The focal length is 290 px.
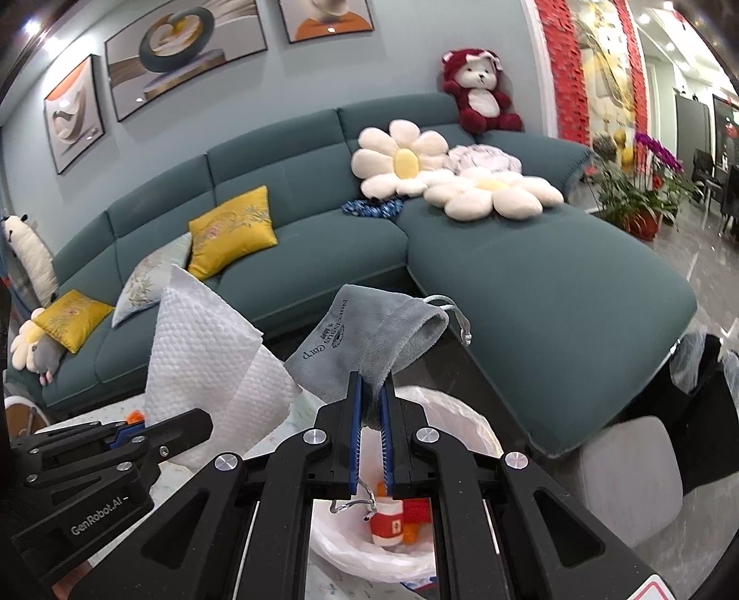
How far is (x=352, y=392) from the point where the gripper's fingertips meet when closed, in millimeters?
28

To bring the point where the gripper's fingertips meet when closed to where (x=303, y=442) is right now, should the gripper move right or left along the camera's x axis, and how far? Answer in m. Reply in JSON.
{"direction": "left", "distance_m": 0.021}

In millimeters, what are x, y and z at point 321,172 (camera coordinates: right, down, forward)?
(-242, -665, 1257)

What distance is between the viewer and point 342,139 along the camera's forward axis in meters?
1.28

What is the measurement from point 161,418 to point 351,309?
12.5cm

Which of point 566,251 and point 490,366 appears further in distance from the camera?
point 566,251

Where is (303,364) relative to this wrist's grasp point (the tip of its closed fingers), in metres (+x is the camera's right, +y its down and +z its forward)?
(-0.042, -0.004, 0.039)

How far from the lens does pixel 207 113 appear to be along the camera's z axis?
107.5 cm

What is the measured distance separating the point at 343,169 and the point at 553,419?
131.8 cm

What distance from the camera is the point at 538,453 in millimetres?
414

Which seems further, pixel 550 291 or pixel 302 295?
pixel 302 295

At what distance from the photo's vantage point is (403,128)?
48.60 inches

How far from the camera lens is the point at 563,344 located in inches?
17.65

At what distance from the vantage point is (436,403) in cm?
36.1

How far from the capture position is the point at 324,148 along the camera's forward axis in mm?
1269

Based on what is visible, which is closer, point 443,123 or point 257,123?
point 257,123

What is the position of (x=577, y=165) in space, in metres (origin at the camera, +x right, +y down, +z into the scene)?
(0.912, -0.645, 0.904)

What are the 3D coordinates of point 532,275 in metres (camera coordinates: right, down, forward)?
(0.374, -0.081, 0.587)

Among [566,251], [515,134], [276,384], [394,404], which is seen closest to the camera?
[394,404]

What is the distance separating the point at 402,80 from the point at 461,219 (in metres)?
1.16

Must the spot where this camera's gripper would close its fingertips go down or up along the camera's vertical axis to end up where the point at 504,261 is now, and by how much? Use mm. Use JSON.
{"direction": "up", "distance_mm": 158}

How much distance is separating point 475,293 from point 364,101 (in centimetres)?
128.0

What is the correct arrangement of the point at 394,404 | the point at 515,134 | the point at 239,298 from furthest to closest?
the point at 515,134
the point at 239,298
the point at 394,404

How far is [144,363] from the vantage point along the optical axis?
0.81m

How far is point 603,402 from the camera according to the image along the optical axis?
14.80 inches

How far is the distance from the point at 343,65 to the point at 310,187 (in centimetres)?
79.8

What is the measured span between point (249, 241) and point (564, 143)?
1466 millimetres
